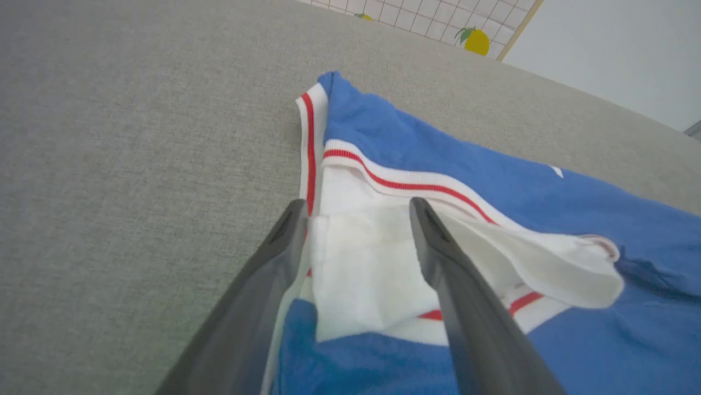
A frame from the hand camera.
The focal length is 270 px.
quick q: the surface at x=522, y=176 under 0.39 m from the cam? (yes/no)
Yes
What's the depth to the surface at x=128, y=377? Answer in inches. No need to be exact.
About 4 in
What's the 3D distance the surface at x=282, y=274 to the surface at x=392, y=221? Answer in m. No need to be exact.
About 0.07 m
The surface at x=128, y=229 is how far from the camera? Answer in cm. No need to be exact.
About 12 cm
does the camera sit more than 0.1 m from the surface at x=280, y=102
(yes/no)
Yes
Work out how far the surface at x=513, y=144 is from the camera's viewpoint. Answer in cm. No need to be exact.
About 22 cm
